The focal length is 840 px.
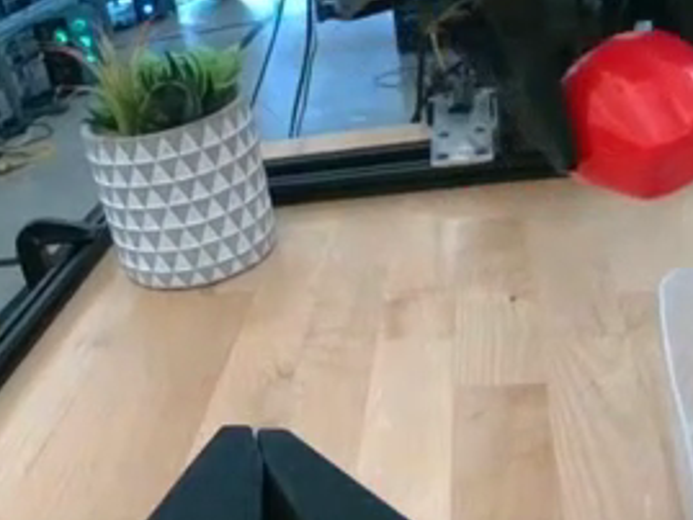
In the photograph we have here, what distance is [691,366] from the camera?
0.471m

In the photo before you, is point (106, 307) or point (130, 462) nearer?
point (130, 462)

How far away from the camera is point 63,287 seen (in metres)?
0.642

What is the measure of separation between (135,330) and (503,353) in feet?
0.825

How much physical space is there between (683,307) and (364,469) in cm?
22.0

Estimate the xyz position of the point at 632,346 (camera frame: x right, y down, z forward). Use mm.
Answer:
(153, 49, 493)

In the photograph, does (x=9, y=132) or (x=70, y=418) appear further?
(x=9, y=132)

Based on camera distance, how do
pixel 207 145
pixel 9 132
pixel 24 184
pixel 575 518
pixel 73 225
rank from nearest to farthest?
pixel 575 518 → pixel 207 145 → pixel 73 225 → pixel 24 184 → pixel 9 132

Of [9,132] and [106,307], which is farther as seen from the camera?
[9,132]

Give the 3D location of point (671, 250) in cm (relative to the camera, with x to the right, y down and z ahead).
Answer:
(20.2, -0.4, 58.2)

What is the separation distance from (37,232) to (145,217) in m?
0.154

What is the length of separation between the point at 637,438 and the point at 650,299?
5.19 inches

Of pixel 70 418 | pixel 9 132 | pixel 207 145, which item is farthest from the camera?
pixel 9 132

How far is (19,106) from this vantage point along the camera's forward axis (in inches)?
176.42

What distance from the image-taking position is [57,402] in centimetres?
50.9

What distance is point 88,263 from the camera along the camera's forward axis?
0.682 m

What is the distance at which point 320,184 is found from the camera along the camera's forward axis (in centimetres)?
74.0

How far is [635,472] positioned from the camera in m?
0.405

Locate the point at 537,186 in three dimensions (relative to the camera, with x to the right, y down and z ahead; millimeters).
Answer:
(144, -56, 702)

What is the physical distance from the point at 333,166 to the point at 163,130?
0.725 ft

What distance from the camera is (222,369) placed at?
1.711 ft

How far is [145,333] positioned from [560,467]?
0.294 meters

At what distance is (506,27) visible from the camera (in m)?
0.301
